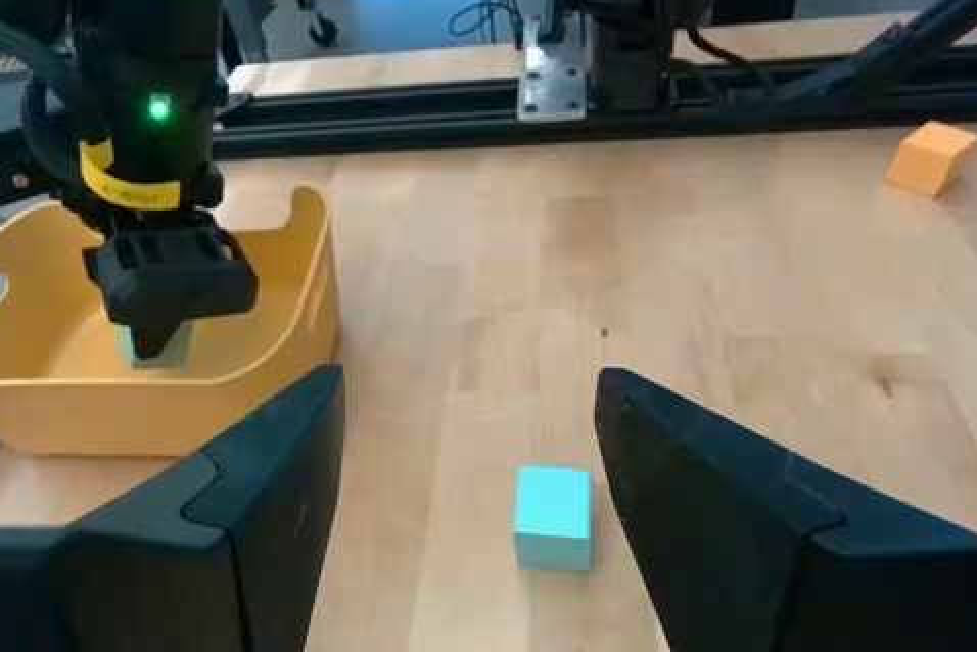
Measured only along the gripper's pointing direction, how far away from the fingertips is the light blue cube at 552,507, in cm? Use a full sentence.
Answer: The gripper's remaining advance to be level with the light blue cube at 552,507 is 12.2 centimeters.
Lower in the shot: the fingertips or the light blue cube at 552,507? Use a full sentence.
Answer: The light blue cube at 552,507 is lower in the shot.
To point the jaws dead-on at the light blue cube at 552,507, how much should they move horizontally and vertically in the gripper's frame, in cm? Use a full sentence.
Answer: The sideways and vertical offset from the gripper's axis to the light blue cube at 552,507 is 4.5 centimeters right and 11.6 centimeters down.
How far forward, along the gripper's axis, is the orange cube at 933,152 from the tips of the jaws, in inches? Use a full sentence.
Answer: Measured along the approach axis, the fingertips are short of the orange cube at 933,152 by 11.4 inches.
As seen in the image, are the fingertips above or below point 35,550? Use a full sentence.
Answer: In the image, the fingertips are above point 35,550.
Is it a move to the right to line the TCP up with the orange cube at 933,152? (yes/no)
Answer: yes
